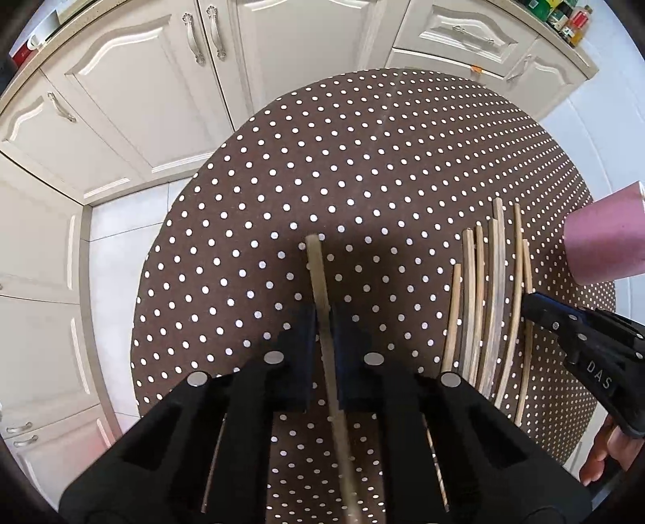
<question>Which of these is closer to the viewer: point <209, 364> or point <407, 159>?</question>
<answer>point <209, 364></answer>
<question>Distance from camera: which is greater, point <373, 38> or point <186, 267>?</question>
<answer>point <373, 38></answer>
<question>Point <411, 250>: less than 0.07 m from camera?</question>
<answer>no</answer>
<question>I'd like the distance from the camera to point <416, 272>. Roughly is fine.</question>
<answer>about 0.14 m</answer>
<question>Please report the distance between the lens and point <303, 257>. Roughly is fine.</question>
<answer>about 0.13 m</answer>
